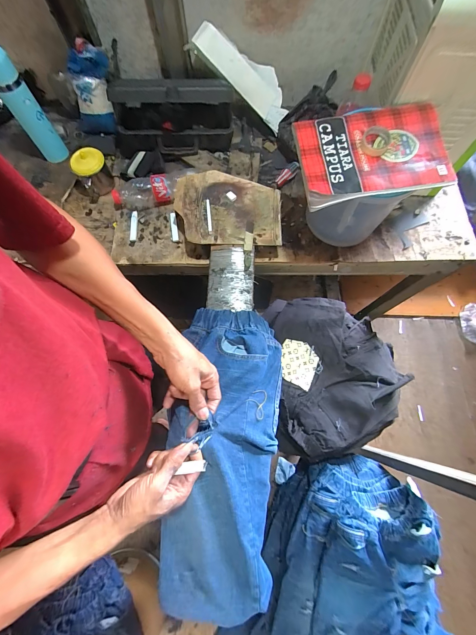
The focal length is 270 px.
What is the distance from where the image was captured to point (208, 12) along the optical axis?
666mm

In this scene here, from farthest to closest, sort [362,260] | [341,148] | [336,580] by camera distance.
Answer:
1. [336,580]
2. [362,260]
3. [341,148]

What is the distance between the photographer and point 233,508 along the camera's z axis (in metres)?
0.40

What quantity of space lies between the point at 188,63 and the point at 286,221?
1.689 ft

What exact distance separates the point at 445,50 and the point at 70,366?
711mm

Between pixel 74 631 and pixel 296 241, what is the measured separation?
3.662 ft

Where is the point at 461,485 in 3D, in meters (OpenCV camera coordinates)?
(0.489, 0.366, 0.584)

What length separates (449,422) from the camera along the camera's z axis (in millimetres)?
1368

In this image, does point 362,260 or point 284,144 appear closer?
point 362,260

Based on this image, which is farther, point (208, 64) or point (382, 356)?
point (382, 356)

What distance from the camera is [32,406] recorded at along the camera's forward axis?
0.787 feet

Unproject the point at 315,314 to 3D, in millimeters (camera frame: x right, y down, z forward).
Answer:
(253, -9, 869)

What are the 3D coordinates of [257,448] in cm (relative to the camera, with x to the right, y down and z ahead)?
(3.3, 21.9, 44.9)

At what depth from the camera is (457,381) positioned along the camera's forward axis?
144.0 centimetres

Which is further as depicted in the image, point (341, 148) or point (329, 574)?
point (329, 574)

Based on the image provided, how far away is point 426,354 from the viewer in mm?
1456

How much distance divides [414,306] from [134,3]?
171.0 centimetres

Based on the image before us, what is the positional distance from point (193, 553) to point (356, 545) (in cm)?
51.1

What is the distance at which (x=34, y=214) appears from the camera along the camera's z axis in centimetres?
27.7

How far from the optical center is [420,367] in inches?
56.88

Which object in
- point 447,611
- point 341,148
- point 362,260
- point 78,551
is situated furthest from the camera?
point 447,611

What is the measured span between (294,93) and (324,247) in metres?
0.59

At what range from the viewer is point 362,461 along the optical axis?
0.90 metres
